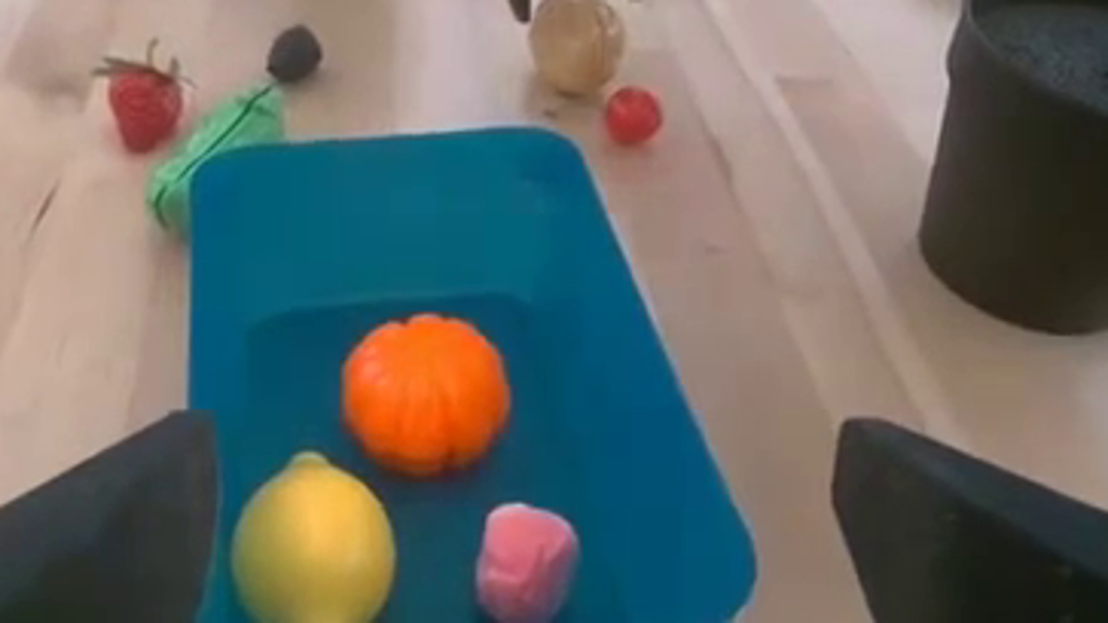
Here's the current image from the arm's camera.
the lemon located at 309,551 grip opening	4.5 centimeters
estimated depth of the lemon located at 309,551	25.2 centimeters
